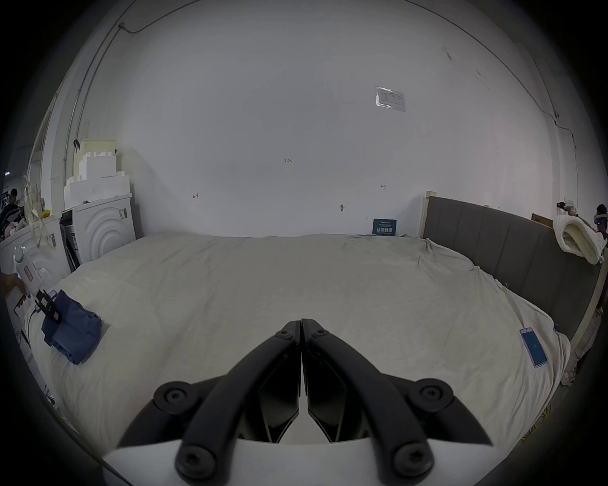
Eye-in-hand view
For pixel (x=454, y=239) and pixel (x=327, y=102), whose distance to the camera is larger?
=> pixel (x=327, y=102)
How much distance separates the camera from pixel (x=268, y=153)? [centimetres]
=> 98.9
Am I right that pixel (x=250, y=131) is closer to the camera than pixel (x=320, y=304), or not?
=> no
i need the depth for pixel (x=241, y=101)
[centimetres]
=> 86.7
